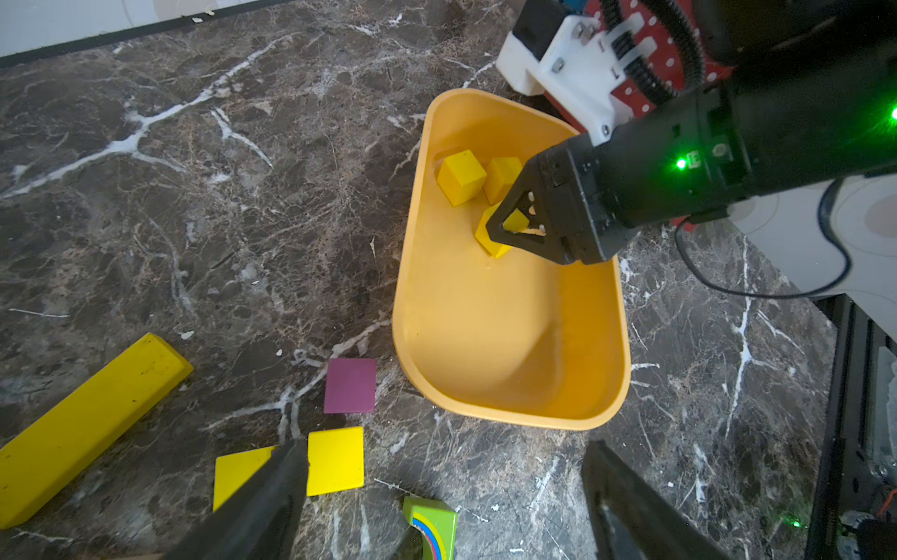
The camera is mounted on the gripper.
With pixel columns counted from the left edge, is the yellow bar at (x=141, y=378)'s column minus the centre column negative or positive?
A: positive B: negative
B
If the left and right halves of the photo were swapped, would the yellow bar end up in the right half?
A: yes B: no
A
In OpenGL-style texture coordinates with v = 0 at the bottom of the image, which has the smaller v, the yellow cube at (x=462, y=173) or the yellow bar?
A: the yellow bar B: the yellow cube
A
To make the yellow cube at (x=462, y=173) as far from the camera as the yellow bar, which way would the yellow cube at (x=462, y=173) need to move, toward the camera or away from the camera?
A: toward the camera B: away from the camera
A
To bring the camera into contact with one of the yellow bar or the yellow cube at (x=462, y=173), which needs less travel?
A: the yellow cube B: the yellow bar
B
